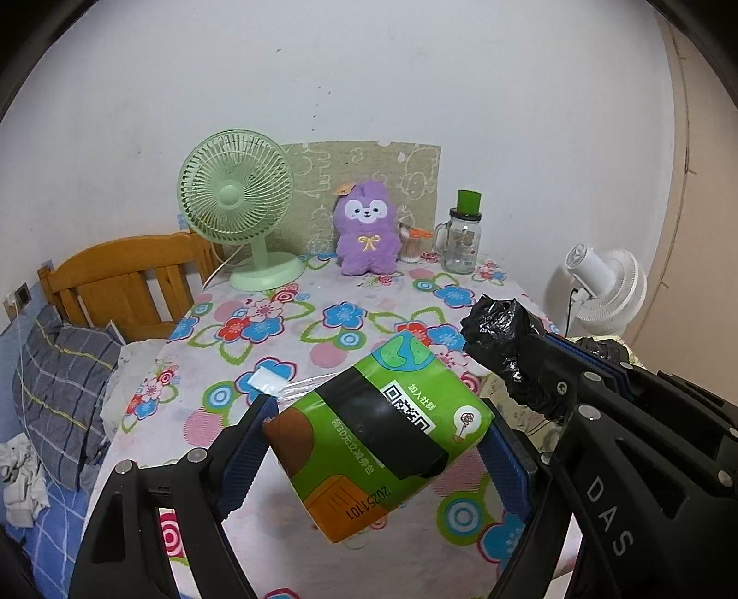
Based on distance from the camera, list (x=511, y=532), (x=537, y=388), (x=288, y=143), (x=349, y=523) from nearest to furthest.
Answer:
1. (x=349, y=523)
2. (x=537, y=388)
3. (x=511, y=532)
4. (x=288, y=143)

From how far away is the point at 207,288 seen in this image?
0.567m

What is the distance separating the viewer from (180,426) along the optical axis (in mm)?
279

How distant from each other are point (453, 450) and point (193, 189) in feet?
1.731

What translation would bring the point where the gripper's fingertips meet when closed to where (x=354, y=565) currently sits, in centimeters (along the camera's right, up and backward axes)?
(-1.5, -17.3, -4.5)

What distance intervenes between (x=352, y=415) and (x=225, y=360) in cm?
35.6

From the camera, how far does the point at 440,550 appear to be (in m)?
0.185

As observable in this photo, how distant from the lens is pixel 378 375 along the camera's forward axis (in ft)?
0.349

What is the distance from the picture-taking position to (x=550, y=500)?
0.050m

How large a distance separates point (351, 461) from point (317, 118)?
2.251 ft

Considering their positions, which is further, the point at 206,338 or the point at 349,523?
the point at 206,338

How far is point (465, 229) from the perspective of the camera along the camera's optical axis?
22.39 inches

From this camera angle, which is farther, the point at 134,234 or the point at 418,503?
the point at 134,234

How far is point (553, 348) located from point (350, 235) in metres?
0.533

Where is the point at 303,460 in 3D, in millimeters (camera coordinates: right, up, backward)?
(-23, -47, -87)

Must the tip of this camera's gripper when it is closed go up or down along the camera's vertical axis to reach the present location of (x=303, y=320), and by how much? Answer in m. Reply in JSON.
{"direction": "up", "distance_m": 0.036}

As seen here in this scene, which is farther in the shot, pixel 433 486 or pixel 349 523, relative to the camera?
pixel 433 486

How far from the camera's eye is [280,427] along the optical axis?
9.4 centimetres

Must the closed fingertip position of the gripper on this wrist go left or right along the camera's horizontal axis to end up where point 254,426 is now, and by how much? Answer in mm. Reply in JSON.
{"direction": "left", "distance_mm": 42}

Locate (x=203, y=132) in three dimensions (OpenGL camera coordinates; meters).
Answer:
(-0.413, 0.465, -0.487)

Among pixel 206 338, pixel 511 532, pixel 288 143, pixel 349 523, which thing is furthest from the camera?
pixel 288 143

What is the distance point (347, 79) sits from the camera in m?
0.470

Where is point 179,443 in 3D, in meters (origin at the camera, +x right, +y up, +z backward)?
(-0.230, -0.146, -0.258)

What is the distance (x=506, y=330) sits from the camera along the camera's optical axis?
0.402 ft

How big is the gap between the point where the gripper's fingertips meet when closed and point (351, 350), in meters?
0.279

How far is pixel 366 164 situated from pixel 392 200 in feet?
0.368

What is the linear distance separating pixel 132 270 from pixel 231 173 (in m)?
0.558
